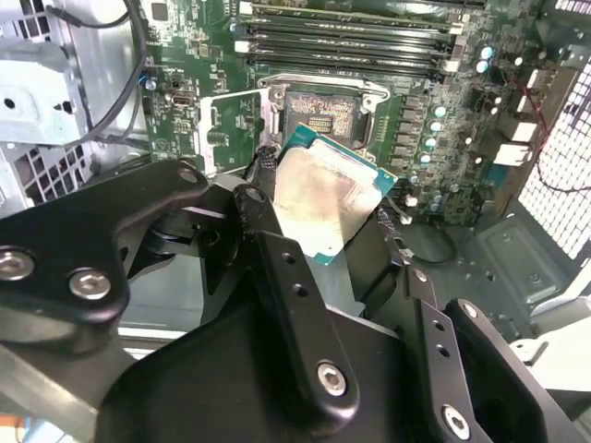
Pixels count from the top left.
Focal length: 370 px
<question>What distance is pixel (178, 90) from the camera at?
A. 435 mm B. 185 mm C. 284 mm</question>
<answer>C</answer>
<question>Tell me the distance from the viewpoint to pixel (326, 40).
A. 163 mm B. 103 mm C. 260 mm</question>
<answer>C</answer>
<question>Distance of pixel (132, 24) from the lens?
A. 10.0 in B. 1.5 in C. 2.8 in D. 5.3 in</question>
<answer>A</answer>
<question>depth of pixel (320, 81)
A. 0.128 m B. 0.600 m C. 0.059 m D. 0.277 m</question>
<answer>D</answer>
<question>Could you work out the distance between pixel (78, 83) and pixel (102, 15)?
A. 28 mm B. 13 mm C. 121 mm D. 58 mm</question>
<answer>D</answer>
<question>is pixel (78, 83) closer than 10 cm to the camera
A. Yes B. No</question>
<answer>B</answer>
